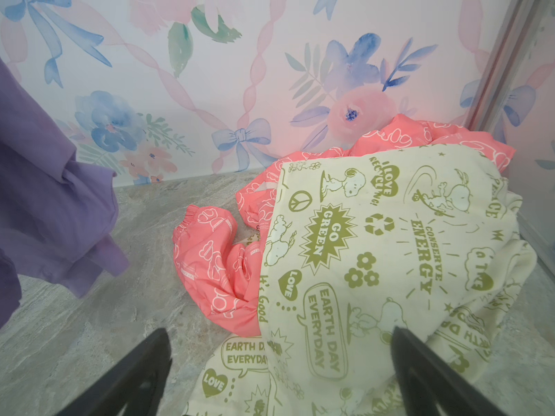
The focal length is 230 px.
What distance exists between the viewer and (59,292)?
432mm

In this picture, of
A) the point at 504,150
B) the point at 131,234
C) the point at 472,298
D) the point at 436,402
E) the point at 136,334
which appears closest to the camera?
the point at 436,402

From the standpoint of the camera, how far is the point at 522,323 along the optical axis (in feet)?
0.880

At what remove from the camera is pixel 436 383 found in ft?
0.235

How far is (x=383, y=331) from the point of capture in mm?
204

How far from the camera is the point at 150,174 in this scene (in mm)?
635

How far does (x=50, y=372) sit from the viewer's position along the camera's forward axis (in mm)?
336

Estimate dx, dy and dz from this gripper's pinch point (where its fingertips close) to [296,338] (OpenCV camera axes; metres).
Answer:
(0.018, 0.069, 0.132)

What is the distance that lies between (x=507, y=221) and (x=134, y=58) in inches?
24.79

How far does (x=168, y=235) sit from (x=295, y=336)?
0.349 meters

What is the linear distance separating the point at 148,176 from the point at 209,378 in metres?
0.527

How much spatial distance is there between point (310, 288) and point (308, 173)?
0.136 metres

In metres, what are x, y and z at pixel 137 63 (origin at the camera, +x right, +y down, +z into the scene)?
(-0.274, -0.266, 0.462)

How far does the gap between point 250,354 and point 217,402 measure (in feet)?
0.179

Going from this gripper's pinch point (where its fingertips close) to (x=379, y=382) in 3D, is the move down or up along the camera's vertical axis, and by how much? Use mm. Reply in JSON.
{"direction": "down", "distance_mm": 96}

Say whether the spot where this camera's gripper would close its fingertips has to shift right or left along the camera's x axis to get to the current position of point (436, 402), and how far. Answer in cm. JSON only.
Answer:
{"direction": "right", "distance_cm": 5.1}

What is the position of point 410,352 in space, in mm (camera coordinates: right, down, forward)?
(49, 49, 84)

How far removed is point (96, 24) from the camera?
0.423 m

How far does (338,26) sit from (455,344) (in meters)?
0.461

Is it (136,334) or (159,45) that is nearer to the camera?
(136,334)

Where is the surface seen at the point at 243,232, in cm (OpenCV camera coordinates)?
(-6.5, 4.3, 44.6)

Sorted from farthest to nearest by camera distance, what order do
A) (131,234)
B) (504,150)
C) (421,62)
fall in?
(131,234), (421,62), (504,150)

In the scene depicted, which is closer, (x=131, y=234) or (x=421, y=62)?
(x=421, y=62)

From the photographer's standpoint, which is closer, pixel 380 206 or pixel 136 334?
pixel 380 206

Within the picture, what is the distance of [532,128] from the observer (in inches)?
14.96

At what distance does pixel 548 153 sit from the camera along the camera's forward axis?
1.178ft

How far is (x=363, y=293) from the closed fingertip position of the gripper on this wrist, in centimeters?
14.5
